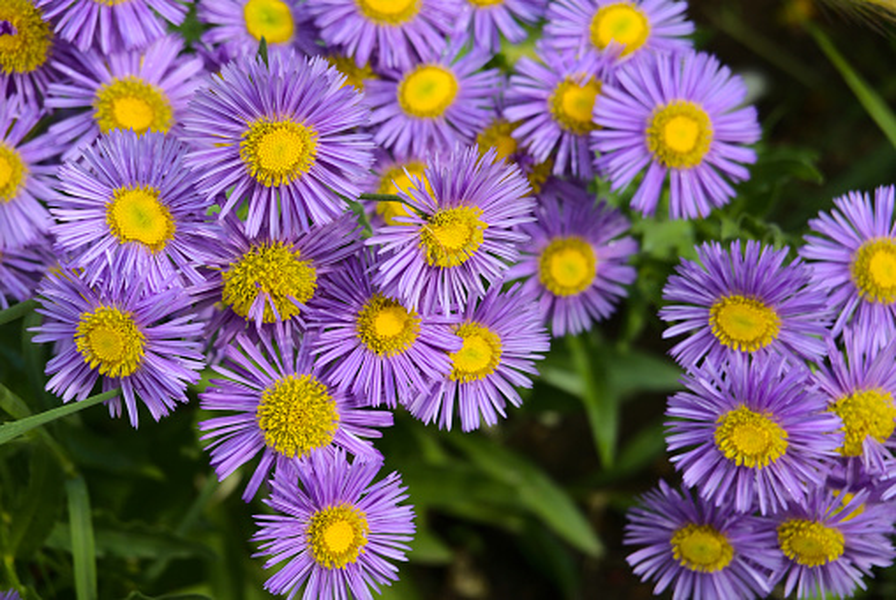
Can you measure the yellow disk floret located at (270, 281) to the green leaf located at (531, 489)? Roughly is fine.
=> 123 mm
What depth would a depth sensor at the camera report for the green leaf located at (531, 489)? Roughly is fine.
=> 341 mm
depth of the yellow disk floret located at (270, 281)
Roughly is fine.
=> 244 mm
